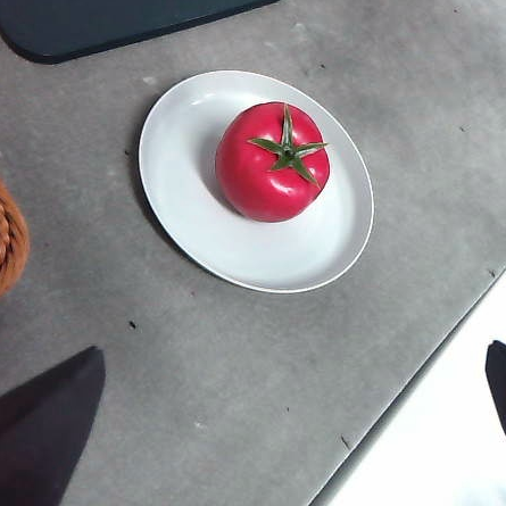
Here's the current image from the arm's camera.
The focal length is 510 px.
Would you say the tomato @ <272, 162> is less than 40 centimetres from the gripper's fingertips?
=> yes
